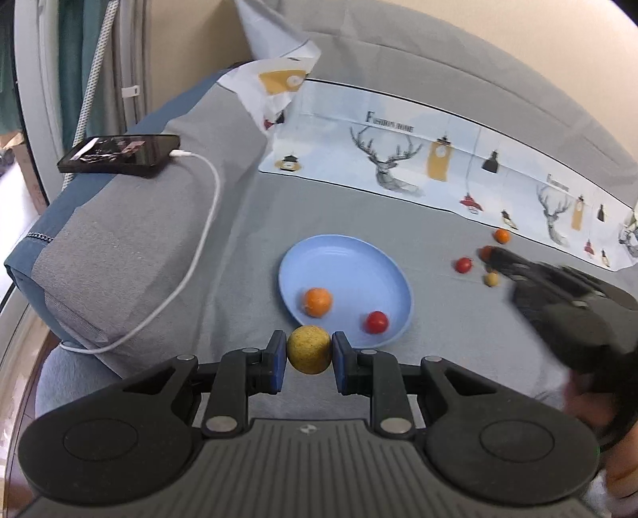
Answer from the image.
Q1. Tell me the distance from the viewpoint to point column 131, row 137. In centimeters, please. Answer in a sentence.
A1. The distance from the camera to point column 131, row 137 is 29.3 cm.

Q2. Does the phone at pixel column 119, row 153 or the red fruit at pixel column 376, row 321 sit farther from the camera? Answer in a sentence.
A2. Of the pair the phone at pixel column 119, row 153 and the red fruit at pixel column 376, row 321, the one farther out is the red fruit.

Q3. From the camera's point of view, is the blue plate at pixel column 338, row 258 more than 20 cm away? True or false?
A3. True.

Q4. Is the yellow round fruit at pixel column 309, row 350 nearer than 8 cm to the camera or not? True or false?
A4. False.

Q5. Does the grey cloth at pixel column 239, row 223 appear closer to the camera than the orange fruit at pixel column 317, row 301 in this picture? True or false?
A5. False.

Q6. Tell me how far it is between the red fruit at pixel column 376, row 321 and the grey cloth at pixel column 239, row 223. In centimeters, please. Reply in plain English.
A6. Straight-line distance, the red fruit at pixel column 376, row 321 to the grey cloth at pixel column 239, row 223: 27.3 cm.

